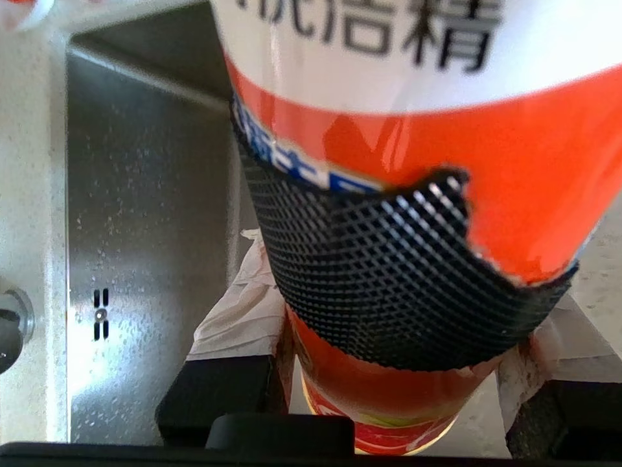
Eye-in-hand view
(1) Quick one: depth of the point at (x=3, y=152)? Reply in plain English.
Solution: The photo places the point at (x=3, y=152) at a depth of 40.0 cm.
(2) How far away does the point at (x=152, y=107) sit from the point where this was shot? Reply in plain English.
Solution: In this image, the depth of the point at (x=152, y=107) is roughly 43.7 cm.
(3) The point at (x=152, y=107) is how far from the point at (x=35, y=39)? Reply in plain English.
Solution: The 3D distance between the point at (x=35, y=39) and the point at (x=152, y=107) comes to 10.3 cm.
